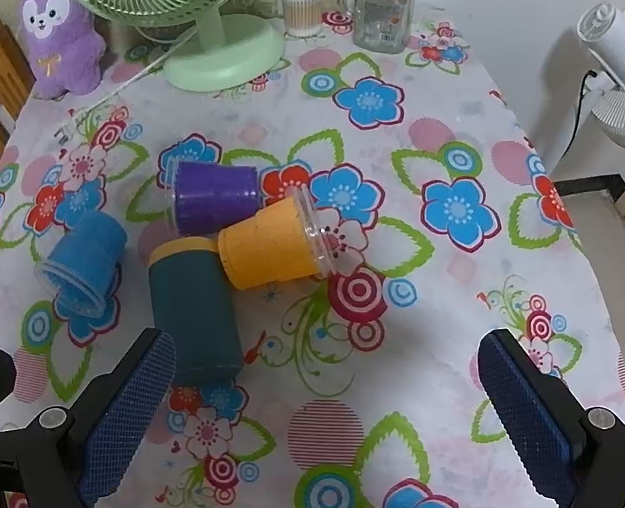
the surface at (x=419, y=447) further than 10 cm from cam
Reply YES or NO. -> YES
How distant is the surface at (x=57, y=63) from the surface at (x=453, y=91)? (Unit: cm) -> 55.5 cm
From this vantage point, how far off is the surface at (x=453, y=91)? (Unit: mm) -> 456 mm
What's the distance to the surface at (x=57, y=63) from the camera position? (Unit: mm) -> 447 mm
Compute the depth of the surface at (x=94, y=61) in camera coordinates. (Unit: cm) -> 47.9 cm
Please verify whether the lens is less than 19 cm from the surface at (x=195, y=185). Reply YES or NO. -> NO
